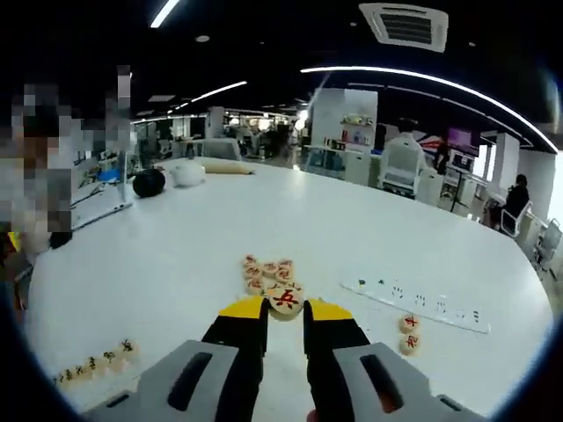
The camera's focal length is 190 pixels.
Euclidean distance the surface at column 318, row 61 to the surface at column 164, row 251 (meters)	4.31
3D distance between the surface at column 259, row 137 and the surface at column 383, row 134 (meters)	3.29
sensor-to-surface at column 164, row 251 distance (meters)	0.29
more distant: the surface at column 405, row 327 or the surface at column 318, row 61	surface at column 318, row 61
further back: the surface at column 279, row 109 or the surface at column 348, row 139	surface at column 279, row 109
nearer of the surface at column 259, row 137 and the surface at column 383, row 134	surface at column 383, row 134
